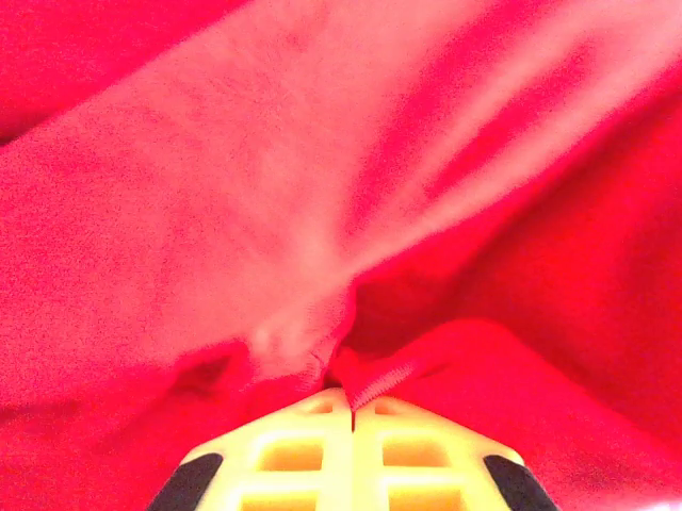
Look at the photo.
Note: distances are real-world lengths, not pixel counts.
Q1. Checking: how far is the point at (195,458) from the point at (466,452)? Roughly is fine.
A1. 42 millimetres

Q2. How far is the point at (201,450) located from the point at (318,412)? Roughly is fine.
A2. I'd say 23 millimetres.

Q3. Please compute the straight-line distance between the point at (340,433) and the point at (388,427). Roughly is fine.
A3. 9 millimetres or so.

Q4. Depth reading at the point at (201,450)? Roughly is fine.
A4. Its depth is about 65 millimetres.

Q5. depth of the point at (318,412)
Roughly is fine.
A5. The point at (318,412) sits about 81 millimetres away.

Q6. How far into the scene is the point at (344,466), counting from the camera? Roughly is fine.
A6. Its depth is about 61 millimetres.

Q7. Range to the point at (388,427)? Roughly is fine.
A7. The camera is 72 millimetres from the point at (388,427).

